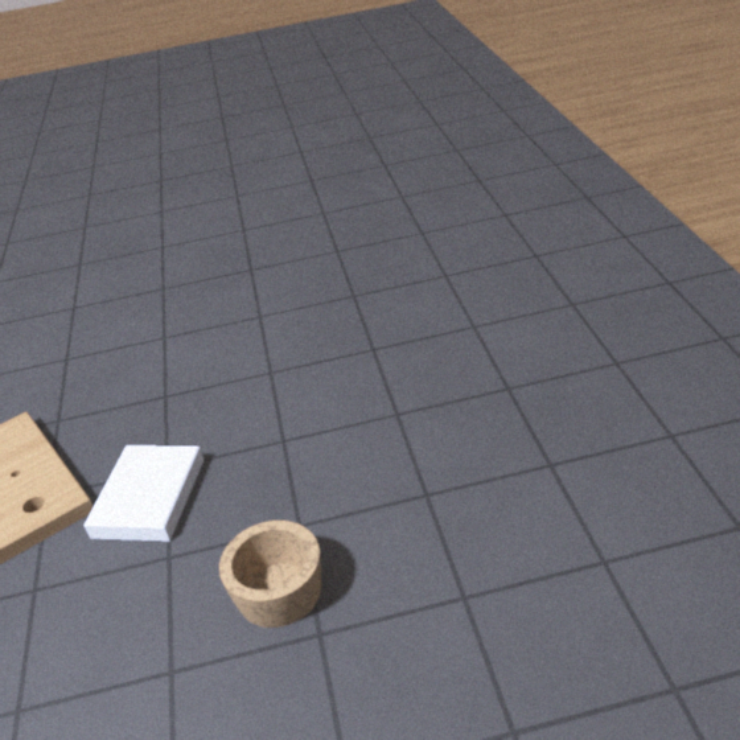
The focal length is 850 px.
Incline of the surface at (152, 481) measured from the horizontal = 0 degrees
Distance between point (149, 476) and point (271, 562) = 3.1 in
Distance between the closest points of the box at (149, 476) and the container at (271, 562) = 1.6 in
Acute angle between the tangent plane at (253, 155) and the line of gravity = 90 degrees
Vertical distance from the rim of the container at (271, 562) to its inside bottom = 0.7 in
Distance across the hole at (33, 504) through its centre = 0.4 in
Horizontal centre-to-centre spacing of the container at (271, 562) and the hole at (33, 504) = 5.1 in
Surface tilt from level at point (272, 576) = 0 degrees
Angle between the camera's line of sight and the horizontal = 37 degrees
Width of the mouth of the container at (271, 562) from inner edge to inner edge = 1.2 in
